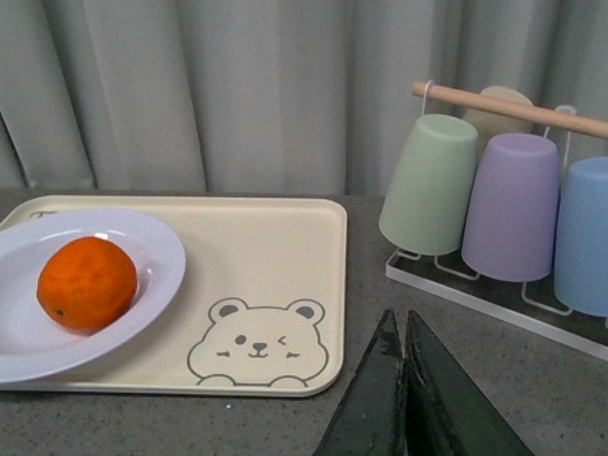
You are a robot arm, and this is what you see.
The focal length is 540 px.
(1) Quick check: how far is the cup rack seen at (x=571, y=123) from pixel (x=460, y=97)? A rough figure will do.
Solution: Looks like 10cm.
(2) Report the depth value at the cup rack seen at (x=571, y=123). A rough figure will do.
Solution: Approximately 43cm.
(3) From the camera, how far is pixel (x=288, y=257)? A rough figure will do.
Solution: It's 57cm away.
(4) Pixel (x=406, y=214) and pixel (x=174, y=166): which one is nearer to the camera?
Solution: Pixel (x=406, y=214) is closest.
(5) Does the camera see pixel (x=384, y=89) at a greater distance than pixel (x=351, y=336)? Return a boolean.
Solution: True
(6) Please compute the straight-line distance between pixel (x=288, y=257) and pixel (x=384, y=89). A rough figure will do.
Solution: About 22cm apart.
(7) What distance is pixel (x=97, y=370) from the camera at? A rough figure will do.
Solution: Maybe 45cm.
